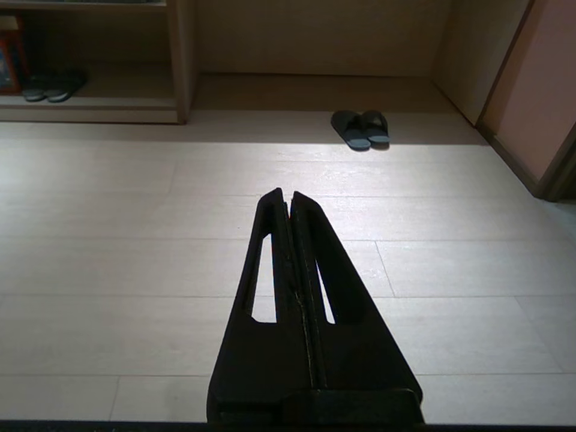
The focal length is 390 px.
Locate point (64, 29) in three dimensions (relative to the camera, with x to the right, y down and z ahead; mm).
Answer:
(-1016, -850, 1676)

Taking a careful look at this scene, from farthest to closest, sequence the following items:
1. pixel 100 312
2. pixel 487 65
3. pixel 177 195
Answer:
1. pixel 487 65
2. pixel 177 195
3. pixel 100 312

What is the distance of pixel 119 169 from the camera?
1.258 m

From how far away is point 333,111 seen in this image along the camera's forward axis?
168.3cm

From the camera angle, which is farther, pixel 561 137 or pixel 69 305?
pixel 561 137

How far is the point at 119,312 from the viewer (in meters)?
0.845

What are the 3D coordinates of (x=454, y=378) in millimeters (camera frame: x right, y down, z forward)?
(334, 329, 804)

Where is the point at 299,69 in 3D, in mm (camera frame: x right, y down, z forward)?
(52, -729, 1943)

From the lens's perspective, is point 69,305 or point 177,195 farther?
point 177,195

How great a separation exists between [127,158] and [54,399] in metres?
0.835

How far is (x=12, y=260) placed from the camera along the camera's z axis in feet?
3.056

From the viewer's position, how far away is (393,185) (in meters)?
1.313

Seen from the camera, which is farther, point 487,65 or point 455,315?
point 487,65

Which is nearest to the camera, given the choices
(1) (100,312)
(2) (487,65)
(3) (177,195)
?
(1) (100,312)

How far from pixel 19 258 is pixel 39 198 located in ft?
0.836

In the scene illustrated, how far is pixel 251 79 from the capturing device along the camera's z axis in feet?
6.207

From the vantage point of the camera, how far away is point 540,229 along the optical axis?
119.9 centimetres

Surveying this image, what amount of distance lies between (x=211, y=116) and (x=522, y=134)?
3.756 ft

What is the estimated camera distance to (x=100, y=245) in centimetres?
99.8

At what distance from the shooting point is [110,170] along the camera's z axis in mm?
1254

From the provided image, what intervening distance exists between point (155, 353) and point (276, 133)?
0.977 metres

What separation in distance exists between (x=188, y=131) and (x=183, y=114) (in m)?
0.076

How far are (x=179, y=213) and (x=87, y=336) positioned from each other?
43.5 centimetres
